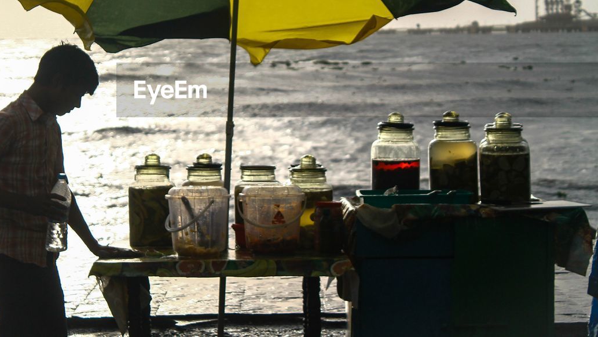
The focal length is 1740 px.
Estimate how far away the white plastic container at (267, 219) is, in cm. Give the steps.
Endpoints: (271, 184), (271, 253)
Real size ≈ 29.4 cm
Apparent size = 253 - 184 = 69 px
Distance = focal length × real size / apparent size = 1740 × 29.4 / 69 = 741.4 cm
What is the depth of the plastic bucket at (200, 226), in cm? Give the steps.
Endpoints: (196, 185), (196, 257)
Real size ≈ 30.3 cm
Apparent size = 257 - 185 = 72 px
Distance = focal length × real size / apparent size = 1740 × 30.3 / 72 = 732.2 cm
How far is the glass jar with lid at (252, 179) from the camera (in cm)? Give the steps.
Endpoints: (242, 164), (242, 223)
Real size ≈ 25.5 cm
Apparent size = 223 - 164 = 59 px
Distance = focal length × real size / apparent size = 1740 × 25.5 / 59 = 752.0 cm
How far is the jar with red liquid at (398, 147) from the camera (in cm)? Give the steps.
Endpoints: (394, 112), (397, 190)
Real size ≈ 37.6 cm
Apparent size = √((397 - 394)² + (190 - 112)²) = 78 px
Distance = focal length × real size / apparent size = 1740 × 37.6 / 78 = 838.8 cm
